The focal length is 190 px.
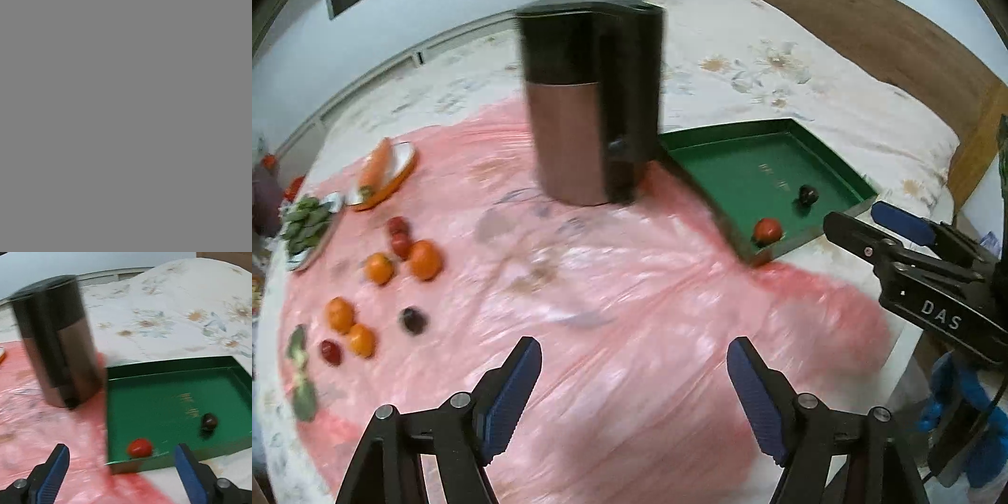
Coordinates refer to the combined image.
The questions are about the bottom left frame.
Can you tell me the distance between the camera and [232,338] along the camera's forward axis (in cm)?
49.9

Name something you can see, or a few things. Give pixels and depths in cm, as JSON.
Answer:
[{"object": "bed", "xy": [232, 322], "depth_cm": 55.3}]

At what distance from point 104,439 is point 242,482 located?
0.706 feet

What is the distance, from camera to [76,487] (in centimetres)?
19.6

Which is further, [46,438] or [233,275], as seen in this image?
[233,275]

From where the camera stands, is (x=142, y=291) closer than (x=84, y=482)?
No

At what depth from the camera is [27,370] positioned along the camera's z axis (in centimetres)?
45.6

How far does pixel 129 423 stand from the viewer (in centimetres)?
29.6

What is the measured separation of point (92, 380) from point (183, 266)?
35.23 inches

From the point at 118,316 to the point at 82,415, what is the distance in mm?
495

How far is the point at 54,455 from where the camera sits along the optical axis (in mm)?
95

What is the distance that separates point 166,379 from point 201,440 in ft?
0.524

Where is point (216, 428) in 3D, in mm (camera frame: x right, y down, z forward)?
(150, 80, 269)

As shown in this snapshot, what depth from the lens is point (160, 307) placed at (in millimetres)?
731

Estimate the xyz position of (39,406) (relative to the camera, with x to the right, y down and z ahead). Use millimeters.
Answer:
(-183, 57, 356)

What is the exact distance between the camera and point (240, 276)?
654 millimetres

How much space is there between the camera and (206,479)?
2.84 inches

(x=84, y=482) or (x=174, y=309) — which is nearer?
(x=84, y=482)
